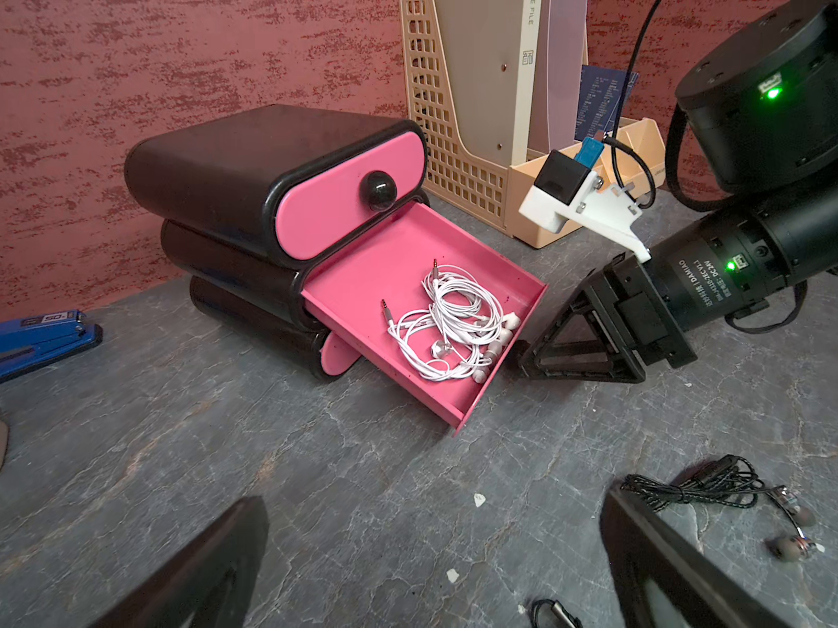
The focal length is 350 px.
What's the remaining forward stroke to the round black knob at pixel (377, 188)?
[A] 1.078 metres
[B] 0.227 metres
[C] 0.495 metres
B
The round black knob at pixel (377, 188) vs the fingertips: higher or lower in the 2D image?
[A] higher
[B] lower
A
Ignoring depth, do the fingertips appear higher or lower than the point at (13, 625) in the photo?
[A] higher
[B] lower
A
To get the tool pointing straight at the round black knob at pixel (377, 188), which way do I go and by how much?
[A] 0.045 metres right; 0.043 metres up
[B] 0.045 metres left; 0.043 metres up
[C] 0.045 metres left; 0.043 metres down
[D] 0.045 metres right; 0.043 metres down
B
